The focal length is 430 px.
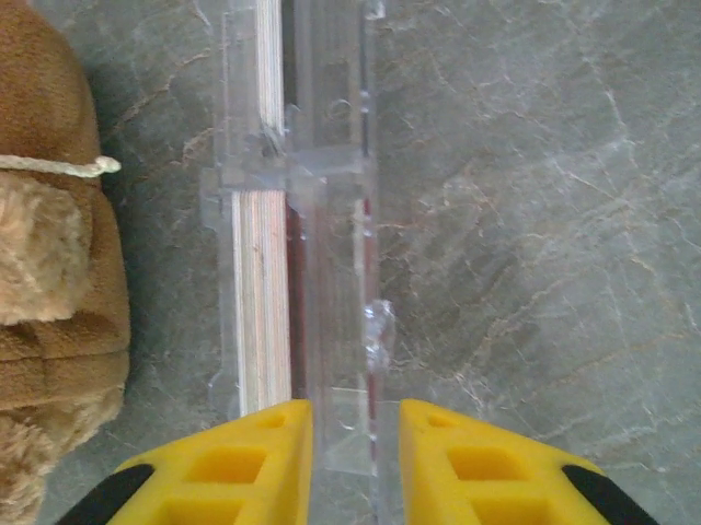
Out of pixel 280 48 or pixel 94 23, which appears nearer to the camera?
pixel 280 48

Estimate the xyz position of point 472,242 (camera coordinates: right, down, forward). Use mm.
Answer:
(52, -7, 190)

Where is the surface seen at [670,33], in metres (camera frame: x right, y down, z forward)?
(0.123, -0.088, 0.166)

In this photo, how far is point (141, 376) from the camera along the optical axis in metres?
0.244

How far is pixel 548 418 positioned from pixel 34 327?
0.711 ft

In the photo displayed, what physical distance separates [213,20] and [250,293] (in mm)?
178

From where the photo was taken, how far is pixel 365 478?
0.209 m

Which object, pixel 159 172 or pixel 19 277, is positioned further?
pixel 159 172

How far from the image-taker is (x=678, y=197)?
0.548ft

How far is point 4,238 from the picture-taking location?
12.5cm

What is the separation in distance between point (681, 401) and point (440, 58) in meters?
0.175

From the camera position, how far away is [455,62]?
0.619ft

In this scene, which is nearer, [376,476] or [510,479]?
[510,479]

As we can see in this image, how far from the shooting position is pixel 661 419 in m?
0.172

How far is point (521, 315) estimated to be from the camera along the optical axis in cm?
18.5

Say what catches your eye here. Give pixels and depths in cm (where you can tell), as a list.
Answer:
- teddy bear [49,284]: 14.5 cm
- credit cards [261,284]: 11.4 cm
- clear acrylic stand [330,219]

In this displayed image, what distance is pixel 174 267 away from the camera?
0.235 meters

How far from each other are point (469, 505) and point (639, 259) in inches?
6.19
